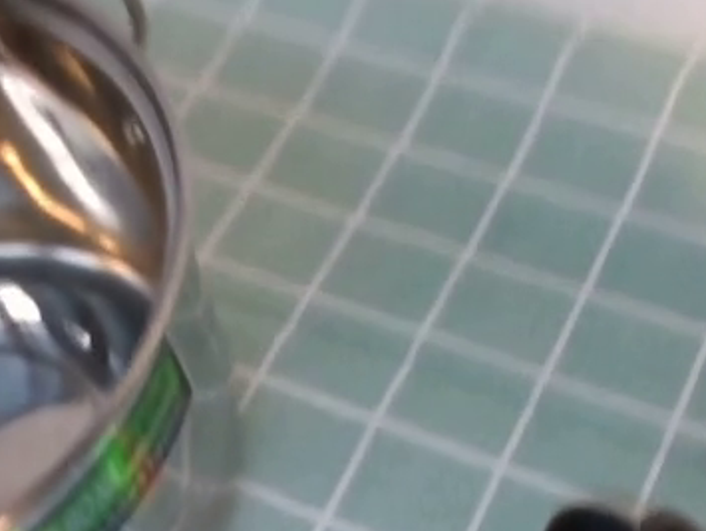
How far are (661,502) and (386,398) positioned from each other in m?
0.101

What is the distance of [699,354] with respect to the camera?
16.54 inches

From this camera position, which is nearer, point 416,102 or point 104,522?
point 104,522

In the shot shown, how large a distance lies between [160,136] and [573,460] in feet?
0.576

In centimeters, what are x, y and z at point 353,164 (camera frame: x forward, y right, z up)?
(48.9, 0.0, 4.0)

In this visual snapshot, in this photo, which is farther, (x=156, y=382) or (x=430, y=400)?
(x=430, y=400)

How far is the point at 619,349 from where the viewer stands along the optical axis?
42.5 cm

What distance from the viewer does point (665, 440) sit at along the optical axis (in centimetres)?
40.3

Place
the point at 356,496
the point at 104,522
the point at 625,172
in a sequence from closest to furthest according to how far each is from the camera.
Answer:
the point at 104,522
the point at 356,496
the point at 625,172

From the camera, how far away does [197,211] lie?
19.12 inches

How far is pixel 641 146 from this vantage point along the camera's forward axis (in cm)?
47.5

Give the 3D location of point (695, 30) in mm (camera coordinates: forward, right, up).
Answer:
(494, 138, 95)

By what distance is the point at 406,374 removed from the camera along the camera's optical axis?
430 mm

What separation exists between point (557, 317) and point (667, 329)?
0.039 metres

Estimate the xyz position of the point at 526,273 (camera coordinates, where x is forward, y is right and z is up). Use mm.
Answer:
(449, 65, -3)

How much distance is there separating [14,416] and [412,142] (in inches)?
7.35

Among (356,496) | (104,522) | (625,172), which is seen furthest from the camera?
(625,172)

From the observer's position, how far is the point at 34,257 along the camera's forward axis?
453 millimetres

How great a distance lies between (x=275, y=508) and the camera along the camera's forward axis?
15.98 inches

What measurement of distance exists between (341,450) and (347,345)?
43mm

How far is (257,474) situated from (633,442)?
0.130m

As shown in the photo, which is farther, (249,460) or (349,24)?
(349,24)

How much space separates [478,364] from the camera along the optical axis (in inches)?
16.87
